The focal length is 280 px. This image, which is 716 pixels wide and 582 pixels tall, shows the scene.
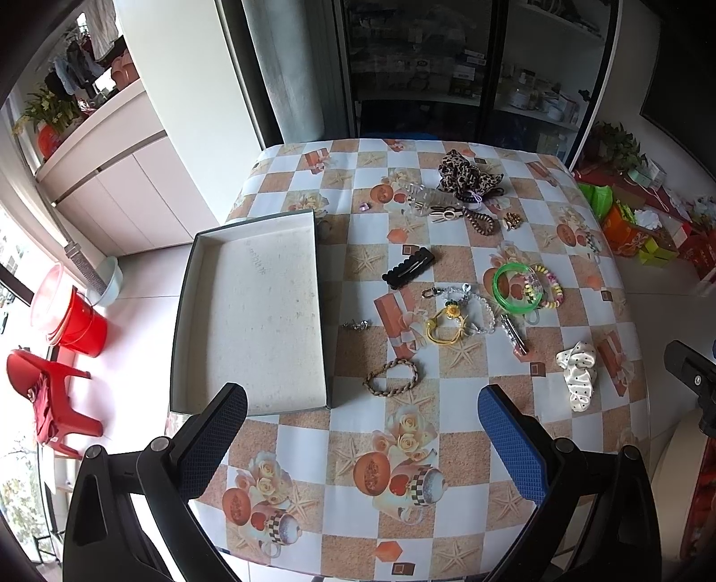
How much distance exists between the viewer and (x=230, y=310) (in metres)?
0.358

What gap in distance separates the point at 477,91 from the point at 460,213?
0.704 m

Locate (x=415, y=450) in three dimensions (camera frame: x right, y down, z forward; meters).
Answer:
(0.060, 0.160, 0.272)

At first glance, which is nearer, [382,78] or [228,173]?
[228,173]

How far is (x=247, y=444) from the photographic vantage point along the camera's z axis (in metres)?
0.283

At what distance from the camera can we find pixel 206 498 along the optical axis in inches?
9.75

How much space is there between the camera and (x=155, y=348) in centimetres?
96.1

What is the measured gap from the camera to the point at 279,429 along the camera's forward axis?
292mm

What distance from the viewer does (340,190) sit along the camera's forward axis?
18.26 inches

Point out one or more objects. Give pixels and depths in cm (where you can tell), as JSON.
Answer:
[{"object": "green bangle", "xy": [517, 287]}, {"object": "yellow flower band", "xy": [445, 325]}, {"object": "white dotted scrunchie", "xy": [577, 374], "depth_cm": 23.9}, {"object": "red bucket", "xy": [83, 323]}, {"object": "black hair clip", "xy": [410, 267], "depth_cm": 37.2}, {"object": "checked tablecloth", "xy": [358, 493], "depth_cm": 25.5}]

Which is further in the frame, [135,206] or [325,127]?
[135,206]

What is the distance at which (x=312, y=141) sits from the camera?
55.8cm

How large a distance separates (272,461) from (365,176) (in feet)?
1.587

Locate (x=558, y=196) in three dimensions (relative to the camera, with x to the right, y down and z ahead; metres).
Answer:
(0.401, -0.223, 0.423)

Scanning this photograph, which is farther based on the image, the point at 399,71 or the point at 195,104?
the point at 399,71

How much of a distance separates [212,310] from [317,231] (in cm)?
20.0

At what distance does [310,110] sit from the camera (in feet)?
1.603

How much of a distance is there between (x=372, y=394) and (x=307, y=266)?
19.8 cm
